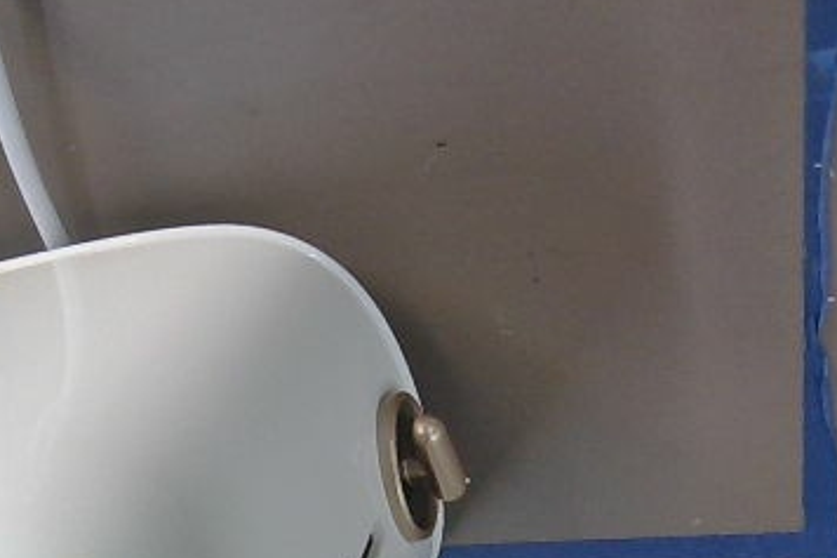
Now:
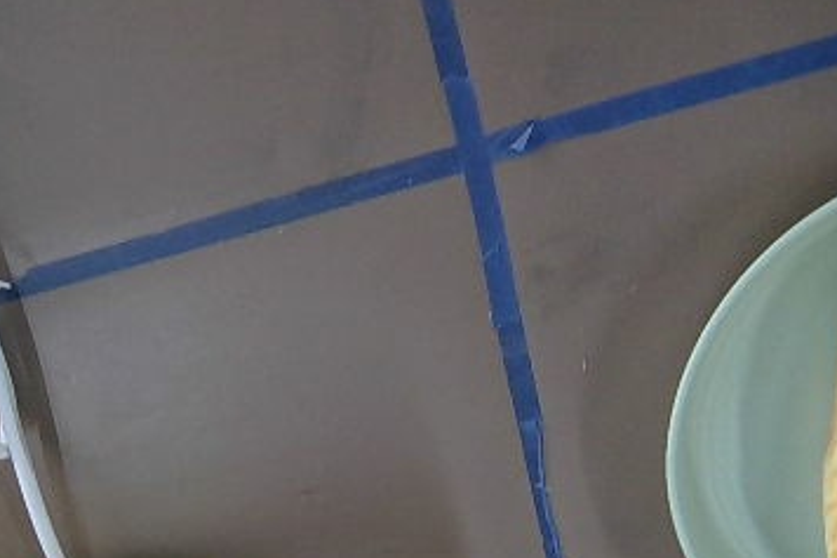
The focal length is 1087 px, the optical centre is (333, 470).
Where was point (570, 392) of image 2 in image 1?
out of view
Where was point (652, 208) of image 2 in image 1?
out of view
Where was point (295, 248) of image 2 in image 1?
out of view
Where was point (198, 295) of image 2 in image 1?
out of view
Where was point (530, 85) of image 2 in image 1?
out of view
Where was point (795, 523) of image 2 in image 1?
out of view
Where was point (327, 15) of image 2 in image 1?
out of view
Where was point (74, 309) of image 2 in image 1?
out of view
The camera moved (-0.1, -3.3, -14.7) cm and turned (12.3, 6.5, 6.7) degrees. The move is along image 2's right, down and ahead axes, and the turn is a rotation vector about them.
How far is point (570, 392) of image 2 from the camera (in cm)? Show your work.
Same point in image 1: out of view, so can't triangulate
Depth by eye ≈ 41.5 cm
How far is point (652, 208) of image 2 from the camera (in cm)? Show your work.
Same point in image 1: out of view, so can't triangulate
Depth by eye ≈ 38.8 cm
